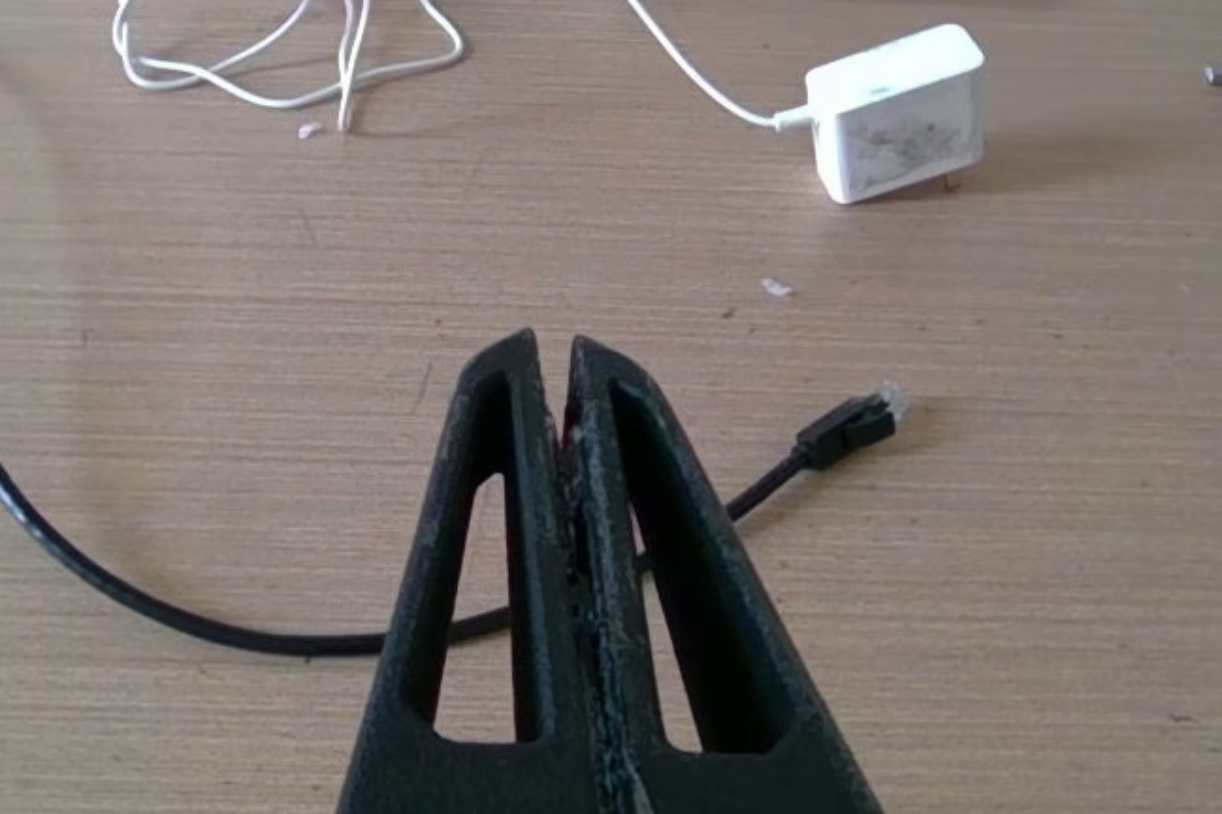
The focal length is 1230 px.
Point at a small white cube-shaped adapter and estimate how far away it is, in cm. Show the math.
Pixel: (893, 100)
Opposite edges: (816, 141), (975, 88)
Apparent size = sqrt((975 - 816)^2 + (141 - 88)^2) = 168 px
Actual size ≈ 5.7 cm
Distance = focal length * actual size / apparent size = 1230 * 5.7 / 168 = 41.7 cm
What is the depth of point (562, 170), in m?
0.463
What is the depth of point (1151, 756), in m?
0.317
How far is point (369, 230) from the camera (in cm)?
43.6
